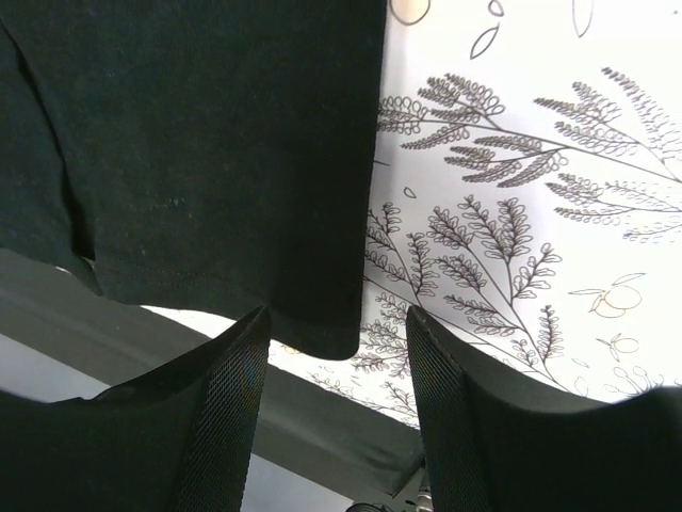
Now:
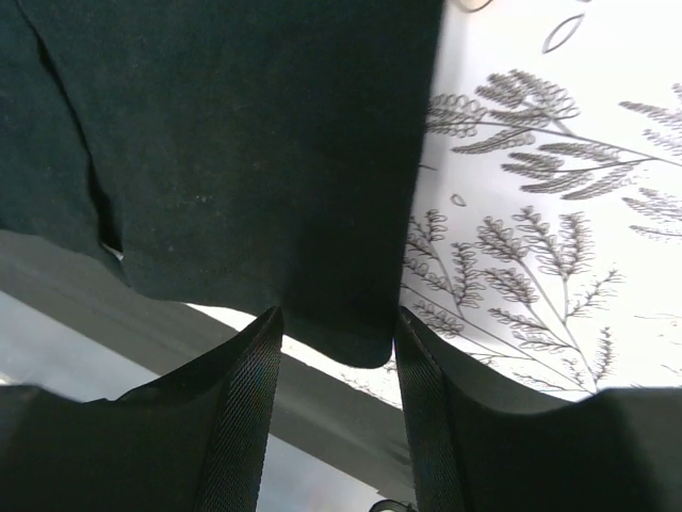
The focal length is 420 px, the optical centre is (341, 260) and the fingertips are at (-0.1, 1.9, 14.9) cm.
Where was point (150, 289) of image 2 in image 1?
[122, 294]
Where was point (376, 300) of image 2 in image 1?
[345, 293]
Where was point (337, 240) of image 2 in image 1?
[303, 236]
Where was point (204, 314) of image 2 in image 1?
[175, 322]
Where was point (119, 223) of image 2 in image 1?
[92, 229]
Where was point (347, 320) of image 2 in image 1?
[315, 316]
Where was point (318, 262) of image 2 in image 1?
[286, 259]
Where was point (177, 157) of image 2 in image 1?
[150, 161]
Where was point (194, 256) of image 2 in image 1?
[166, 259]
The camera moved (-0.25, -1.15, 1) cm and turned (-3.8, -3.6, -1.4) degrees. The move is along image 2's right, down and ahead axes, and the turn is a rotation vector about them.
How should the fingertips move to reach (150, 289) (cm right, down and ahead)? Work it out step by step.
Match in image 1: (122, 294)
Lens distortion: small
With the camera's turn undone = (122, 294) rotated by (3.8, 3.6, 1.4) degrees = (155, 261)
Parallax in y = 261 - 289 = -28 px
Pixels from centre = 261 - 260 = 1 px
Depth = (focal length * move down - pixels from centre * move ahead) / parallax = (420 * (-1.15) - 1 * 1) / (-28) = (-483 - 1) / (-28) = -484 / (-28) = 17.3 cm
Right of the camera = (x - centre x) * depth / focal length = (150 - 341) * 17.3 / 420 = -7.9 cm
Down from the camera = (y - centre y) * depth / focal length = (289 - 260) * 17.3 / 420 = 1.2 cm
Offset = (right, down, depth) - fingertips = (-7.9, 1.2, 17.3) - (-0.1, 1.9, 14.9) = (-7.8, -0.7, 2.4) cm
Between the fingers? no
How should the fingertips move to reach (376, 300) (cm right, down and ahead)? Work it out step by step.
Match in image 1: (345, 293)
Lens distortion: small
With the camera's turn undone = (345, 293) rotated by (3.8, 3.6, 1.4) degrees = (371, 266)
Parallax in y = 266 - 300 = -34 px
Pixels from centre = 266 - 260 = 6 px
Depth = (focal length * move down - pixels from centre * move ahead) / parallax = (420 * (-1.15) - 6 * 1) / (-34) = (-483 - 6) / (-34) = -489 / (-34) = 14.4 cm
Right of the camera = (x - centre x) * depth / focal length = (376 - 341) * 14.4 / 420 = 1.2 cm
Down from the camera = (y - centre y) * depth / focal length = (300 - 260) * 14.4 / 420 = 1.4 cm
Offset = (right, down, depth) - fingertips = (1.2, 1.4, 14.4) - (-0.1, 1.9, 14.9) = (1.3, -0.5, -0.5) cm
Between the fingers? yes
